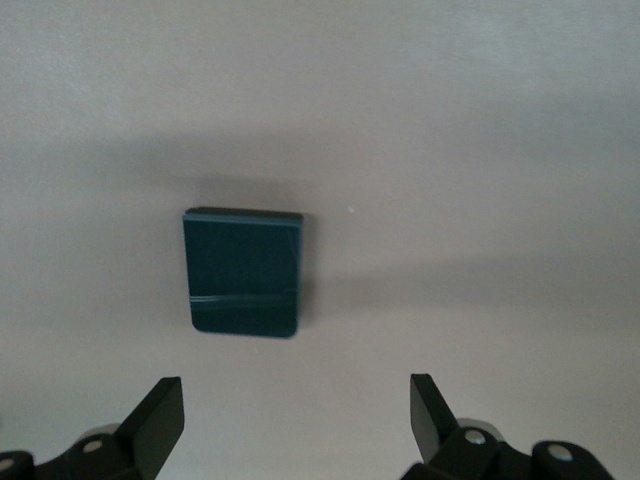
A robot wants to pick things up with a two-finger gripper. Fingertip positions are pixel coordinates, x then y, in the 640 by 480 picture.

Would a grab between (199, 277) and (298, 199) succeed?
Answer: No

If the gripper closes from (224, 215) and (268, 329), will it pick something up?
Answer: No

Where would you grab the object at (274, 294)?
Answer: [[179, 267], [316, 276]]

